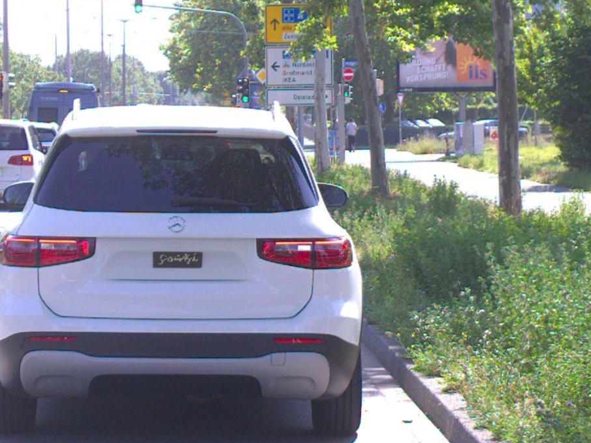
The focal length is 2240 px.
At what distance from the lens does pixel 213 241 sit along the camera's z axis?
1023cm

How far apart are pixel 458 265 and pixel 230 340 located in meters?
6.88

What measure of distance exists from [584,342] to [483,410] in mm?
1076

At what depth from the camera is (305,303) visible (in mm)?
10266

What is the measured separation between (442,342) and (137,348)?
3.72m

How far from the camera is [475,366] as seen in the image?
497 inches

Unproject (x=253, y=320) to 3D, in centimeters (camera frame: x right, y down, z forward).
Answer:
(-19, 45, 1020)

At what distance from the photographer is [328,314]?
33.7 feet

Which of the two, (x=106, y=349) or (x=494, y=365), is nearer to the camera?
(x=106, y=349)

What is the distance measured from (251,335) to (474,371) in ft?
5.19

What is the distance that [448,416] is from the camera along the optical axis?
11.7 m

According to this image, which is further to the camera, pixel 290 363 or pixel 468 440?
pixel 468 440

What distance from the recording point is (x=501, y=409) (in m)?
10.6

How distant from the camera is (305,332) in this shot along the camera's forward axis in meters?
10.2

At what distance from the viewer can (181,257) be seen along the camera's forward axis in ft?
33.5

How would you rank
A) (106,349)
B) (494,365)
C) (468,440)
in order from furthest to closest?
(494,365)
(468,440)
(106,349)

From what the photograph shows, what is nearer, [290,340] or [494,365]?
[290,340]

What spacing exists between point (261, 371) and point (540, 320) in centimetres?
220

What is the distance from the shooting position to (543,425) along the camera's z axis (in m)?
10.1

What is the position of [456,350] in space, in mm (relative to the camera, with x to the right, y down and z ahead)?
(932, 739, 13029)

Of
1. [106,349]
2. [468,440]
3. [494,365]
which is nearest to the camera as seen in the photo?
[106,349]

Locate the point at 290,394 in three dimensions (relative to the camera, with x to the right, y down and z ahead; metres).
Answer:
(-0.02, 0.79, 10.24)

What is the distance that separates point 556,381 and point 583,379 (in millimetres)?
1888
